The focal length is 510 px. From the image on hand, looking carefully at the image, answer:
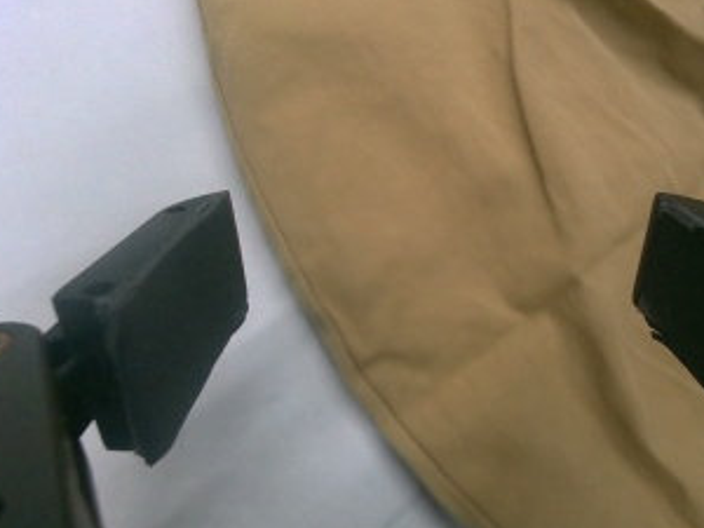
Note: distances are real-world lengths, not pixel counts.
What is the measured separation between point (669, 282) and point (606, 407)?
6.1 cm

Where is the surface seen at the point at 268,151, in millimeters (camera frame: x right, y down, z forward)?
(-24, -33, 154)

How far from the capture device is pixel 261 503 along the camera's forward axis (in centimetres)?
11.9

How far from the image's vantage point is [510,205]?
0.154 metres

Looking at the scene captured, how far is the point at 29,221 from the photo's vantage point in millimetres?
141

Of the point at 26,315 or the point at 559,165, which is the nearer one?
the point at 26,315

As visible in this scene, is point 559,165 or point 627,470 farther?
point 559,165

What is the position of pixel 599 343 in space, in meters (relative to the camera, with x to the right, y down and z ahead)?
(0.071, 0.023, 0.138)

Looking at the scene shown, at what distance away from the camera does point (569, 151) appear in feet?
0.535

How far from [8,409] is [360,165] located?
0.373 ft

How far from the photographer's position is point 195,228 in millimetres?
86

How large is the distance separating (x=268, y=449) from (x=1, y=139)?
0.112 meters

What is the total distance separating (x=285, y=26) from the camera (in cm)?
17.3

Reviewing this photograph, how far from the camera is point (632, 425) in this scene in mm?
130

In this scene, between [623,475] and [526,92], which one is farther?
[526,92]

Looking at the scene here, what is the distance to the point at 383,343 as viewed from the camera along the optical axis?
0.134m

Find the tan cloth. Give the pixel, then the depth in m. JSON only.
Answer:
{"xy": [461, 224], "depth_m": 0.150}

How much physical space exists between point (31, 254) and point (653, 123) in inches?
7.73
